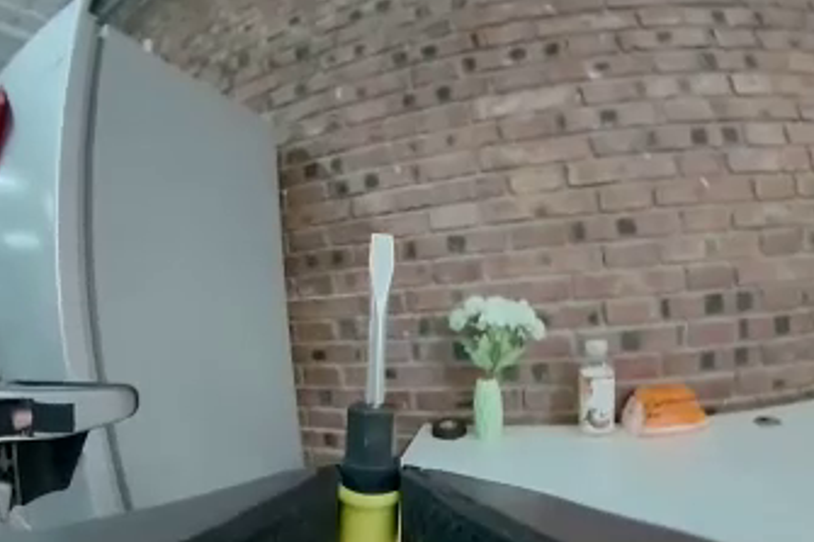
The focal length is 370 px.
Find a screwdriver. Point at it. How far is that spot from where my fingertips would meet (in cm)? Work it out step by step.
Where the fingertips would meet: at (350, 469), depth: about 10.7 cm
Screwdriver: at (370, 477), depth: about 10.3 cm
Ahead = object depth - fingertip depth = 10.3 - 10.7 = -0.4 cm
Right of the fingertips: about 0.6 cm
Down from the fingertips: about 0.1 cm
Distance = sqrt(ahead^2 + right^2 + down^2) = sqrt((-0.4)^2 + 0.6^2 + 0.1^2) = 0.7 cm
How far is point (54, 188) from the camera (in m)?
0.359
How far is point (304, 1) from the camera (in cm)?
88.8
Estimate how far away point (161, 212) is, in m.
0.526
